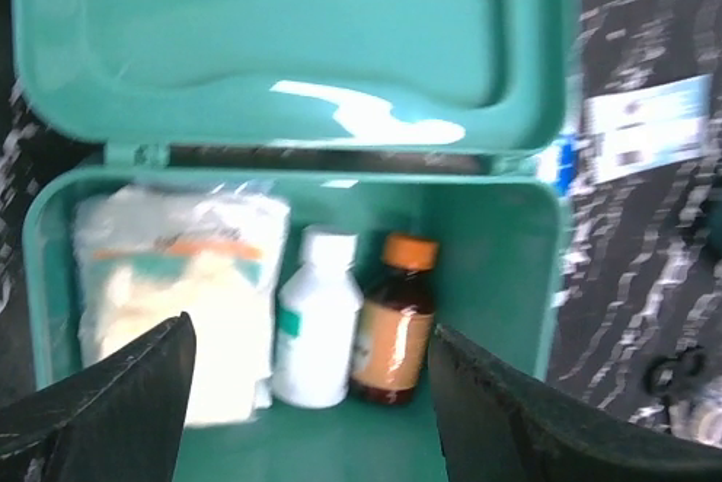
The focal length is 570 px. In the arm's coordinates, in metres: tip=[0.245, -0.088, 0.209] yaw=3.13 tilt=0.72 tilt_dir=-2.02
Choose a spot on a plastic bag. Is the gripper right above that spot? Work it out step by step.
Plastic bag: pixel (162, 255)
Spot straight below the gripper: (218, 246)
Error right in the image ≈ -0.026 m
Error up in the image ≈ -0.002 m
Image right, in the arm's axes = (cos(yaw), sin(yaw)) = (cos(3.13), sin(3.13)) = (-1.000, 0.012)
Image up, in the arm's axes = (-sin(yaw), cos(yaw)) = (-0.012, -1.000)
Move = error right × image right + error up × image up = -0.026 × (-1.000, 0.012) + (-0.002) × (-0.012, -1.000) = (0.026, 0.002) m
Target = tip + move = (0.245, -0.088) + (0.026, 0.002) = (0.271, -0.086) m
Distance to move = √(0.026² + 0.002²) = 0.026 m
Lined up (within 0.02 m)? 0.026 ≥ 0.02, so no
